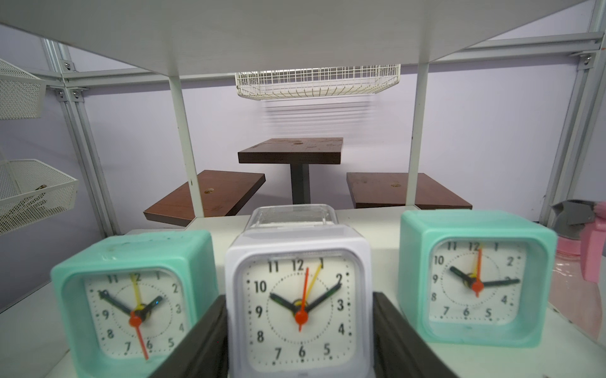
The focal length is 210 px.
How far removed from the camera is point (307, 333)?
0.084m

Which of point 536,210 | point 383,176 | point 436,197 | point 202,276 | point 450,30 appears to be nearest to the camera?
point 202,276

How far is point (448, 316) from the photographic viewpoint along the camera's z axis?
0.114 metres

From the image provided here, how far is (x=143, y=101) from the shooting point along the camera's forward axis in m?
0.535

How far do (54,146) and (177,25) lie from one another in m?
0.661

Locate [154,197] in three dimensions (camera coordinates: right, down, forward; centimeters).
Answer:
(-41.1, 3.3, 60.5)

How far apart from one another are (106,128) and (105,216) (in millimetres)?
236

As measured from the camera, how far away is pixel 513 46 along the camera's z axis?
1.425 ft

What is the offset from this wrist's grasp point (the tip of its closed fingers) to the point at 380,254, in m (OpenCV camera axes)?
(0.072, 0.008, 0.095)

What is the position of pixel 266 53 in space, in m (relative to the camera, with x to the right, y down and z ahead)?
(-0.027, -0.099, 0.173)

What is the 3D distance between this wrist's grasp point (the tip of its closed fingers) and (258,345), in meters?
0.022

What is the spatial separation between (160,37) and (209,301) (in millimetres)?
147

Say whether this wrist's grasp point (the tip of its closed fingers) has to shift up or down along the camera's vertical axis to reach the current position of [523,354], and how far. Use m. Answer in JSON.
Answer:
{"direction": "down", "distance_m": 0.030}

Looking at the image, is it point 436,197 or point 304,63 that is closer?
point 304,63

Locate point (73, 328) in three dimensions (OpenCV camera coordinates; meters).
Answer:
(-0.103, 0.061, 0.097)

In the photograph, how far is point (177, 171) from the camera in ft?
1.899

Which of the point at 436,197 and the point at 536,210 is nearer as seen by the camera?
the point at 436,197

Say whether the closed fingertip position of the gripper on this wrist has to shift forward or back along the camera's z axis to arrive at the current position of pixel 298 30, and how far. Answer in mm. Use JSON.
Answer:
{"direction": "forward", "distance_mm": 34}

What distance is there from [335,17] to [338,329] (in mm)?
142

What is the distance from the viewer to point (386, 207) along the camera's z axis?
0.282 meters

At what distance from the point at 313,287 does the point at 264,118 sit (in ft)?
1.592

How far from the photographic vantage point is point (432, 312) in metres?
0.114

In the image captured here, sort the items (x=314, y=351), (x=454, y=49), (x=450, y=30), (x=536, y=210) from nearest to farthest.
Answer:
1. (x=314, y=351)
2. (x=450, y=30)
3. (x=454, y=49)
4. (x=536, y=210)

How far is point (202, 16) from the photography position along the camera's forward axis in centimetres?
10.6

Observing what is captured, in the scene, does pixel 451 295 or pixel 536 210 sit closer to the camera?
pixel 451 295

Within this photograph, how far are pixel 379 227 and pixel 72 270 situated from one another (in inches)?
9.25

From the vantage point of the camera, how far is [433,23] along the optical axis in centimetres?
13.0
